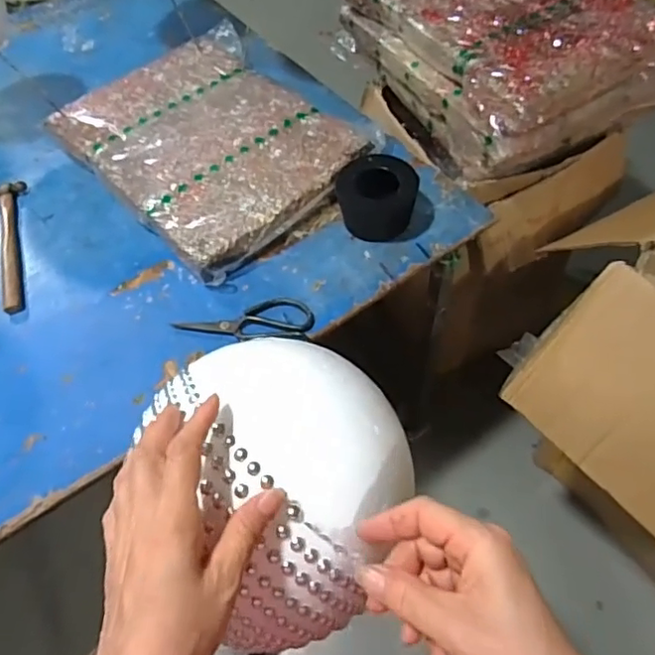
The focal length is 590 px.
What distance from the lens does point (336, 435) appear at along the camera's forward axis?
35.9 centimetres

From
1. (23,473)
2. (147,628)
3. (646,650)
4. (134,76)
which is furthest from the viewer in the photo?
(646,650)

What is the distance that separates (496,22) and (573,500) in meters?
1.029

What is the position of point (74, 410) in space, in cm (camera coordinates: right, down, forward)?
(-32.0, 10.3, 75.3)

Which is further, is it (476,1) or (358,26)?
(358,26)

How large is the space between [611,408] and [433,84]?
596 mm

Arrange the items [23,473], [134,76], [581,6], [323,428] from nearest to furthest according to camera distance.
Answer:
[323,428]
[23,473]
[581,6]
[134,76]

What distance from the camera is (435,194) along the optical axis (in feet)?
3.062

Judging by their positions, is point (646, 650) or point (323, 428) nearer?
point (323, 428)

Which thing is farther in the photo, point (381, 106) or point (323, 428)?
point (381, 106)

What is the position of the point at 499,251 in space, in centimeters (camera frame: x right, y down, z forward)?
(31.6, -14.2, 108.5)

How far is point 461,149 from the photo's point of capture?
3.245 feet

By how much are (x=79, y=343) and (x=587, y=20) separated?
949 mm

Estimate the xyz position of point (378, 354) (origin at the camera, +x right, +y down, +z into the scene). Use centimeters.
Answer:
(12.8, 6.5, 150.1)

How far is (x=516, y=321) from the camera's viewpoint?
145.4 centimetres

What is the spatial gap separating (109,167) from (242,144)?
0.224 m

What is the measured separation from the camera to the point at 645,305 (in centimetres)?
78.6

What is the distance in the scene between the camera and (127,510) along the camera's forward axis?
31.8 centimetres

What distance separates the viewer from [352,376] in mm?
394

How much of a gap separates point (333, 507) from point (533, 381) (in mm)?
595

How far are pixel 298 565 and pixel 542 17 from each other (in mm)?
980

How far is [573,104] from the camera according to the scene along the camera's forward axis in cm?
88.6

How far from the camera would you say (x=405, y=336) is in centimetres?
141.9
